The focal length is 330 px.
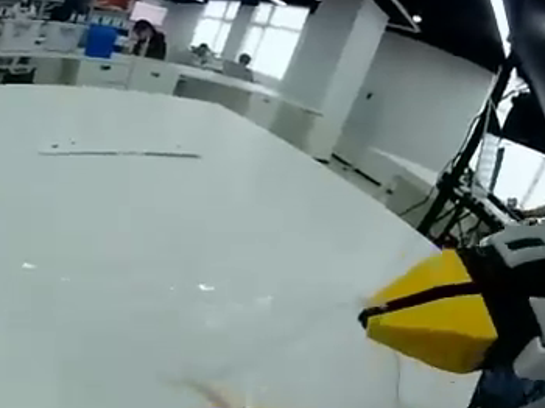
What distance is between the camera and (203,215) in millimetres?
421

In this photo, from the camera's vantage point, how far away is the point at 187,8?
20.321 ft

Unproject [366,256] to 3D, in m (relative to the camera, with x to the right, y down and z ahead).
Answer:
(0.153, 0.080, 0.515)

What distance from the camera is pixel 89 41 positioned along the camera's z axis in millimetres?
2103

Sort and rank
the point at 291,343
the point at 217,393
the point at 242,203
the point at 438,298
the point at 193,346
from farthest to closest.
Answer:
the point at 242,203, the point at 291,343, the point at 193,346, the point at 217,393, the point at 438,298

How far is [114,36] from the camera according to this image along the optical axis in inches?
85.97

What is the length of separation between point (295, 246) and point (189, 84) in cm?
322.7

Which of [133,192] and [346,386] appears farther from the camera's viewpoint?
[133,192]

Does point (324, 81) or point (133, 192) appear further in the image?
point (324, 81)

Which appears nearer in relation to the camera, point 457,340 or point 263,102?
point 457,340

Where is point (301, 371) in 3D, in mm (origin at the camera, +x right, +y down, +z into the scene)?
(26, 136, 246)

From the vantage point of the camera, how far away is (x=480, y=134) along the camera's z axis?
77.5 centimetres

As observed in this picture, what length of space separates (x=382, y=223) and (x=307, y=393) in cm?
54.9

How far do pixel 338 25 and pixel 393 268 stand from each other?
183.02 inches

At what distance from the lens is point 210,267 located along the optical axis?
0.328 m

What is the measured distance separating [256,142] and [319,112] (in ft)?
11.708

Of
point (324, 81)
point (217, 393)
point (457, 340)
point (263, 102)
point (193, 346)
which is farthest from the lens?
point (324, 81)

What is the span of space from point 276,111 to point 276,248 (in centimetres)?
361.2

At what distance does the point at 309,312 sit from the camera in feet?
1.062

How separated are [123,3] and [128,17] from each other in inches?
13.47

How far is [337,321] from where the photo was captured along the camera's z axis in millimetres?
329

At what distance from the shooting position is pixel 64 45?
205.4 cm

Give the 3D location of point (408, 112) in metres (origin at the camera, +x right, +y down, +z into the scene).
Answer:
(2.044, -1.419, 4.540)
